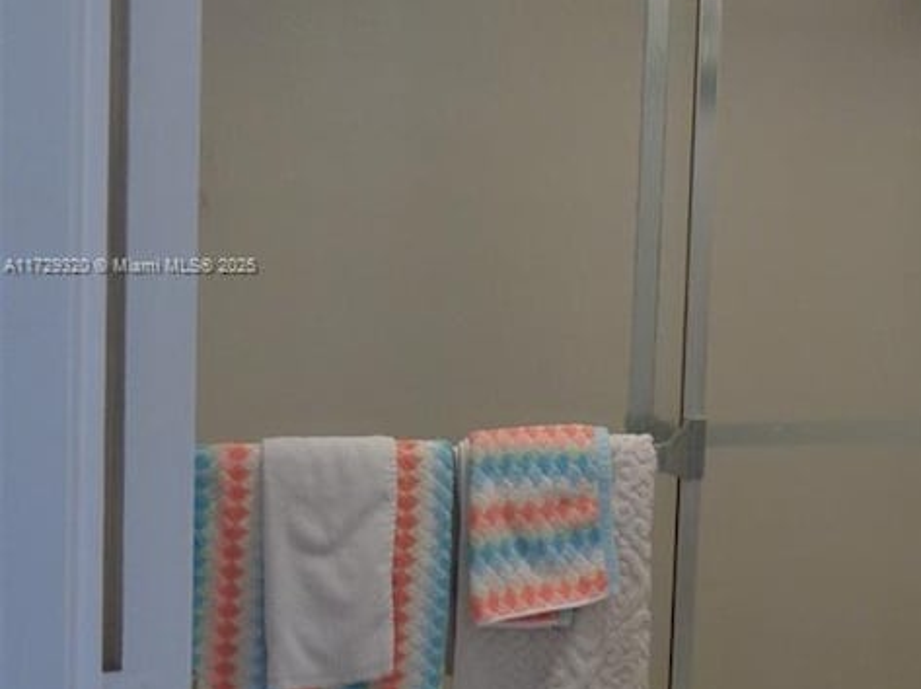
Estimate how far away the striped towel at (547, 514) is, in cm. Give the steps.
Opposite edges: (537, 427), (537, 627)
Actual size ~ 22.9 cm
Size in pixels = 627 - 427 = 200 px
Focal length ~ 1470 px
Distance from the camera = focal length * actual size / size in pixels = 1470 * 22.9 / 200 = 168.3 cm
